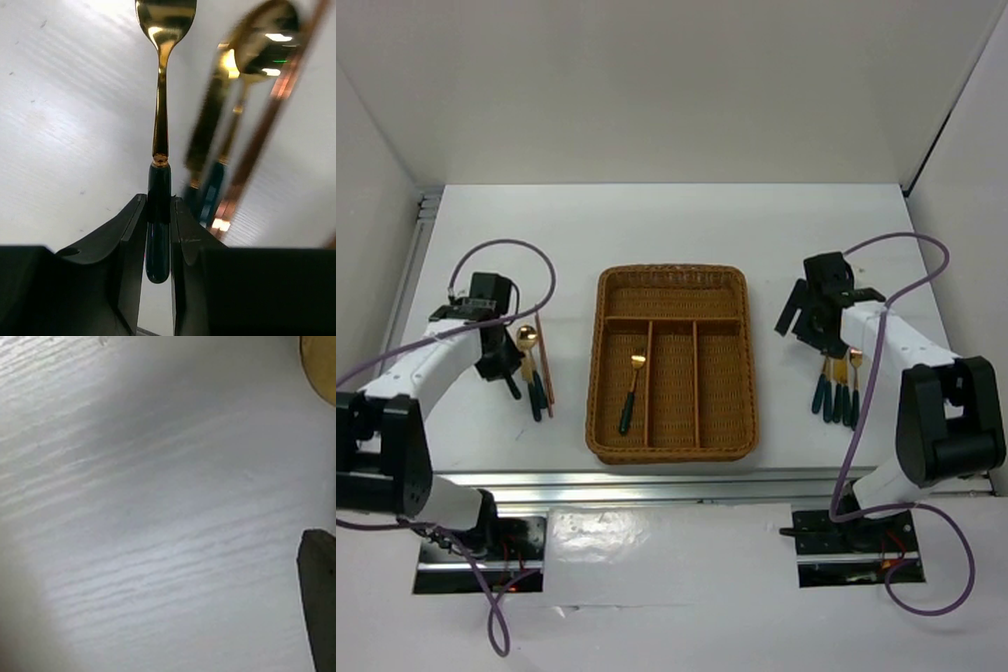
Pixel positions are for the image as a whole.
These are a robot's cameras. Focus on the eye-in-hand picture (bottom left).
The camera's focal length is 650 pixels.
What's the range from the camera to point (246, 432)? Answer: The camera is 18.5 centimetres from point (246, 432).
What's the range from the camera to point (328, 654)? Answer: The camera is 12.7 centimetres from point (328, 654).
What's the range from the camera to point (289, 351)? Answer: The camera is 17.3 centimetres from point (289, 351).
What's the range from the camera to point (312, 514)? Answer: The camera is 19.3 centimetres from point (312, 514).
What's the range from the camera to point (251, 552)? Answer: The camera is 20.1 centimetres from point (251, 552).
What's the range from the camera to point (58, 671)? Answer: The camera is 23.1 centimetres from point (58, 671).
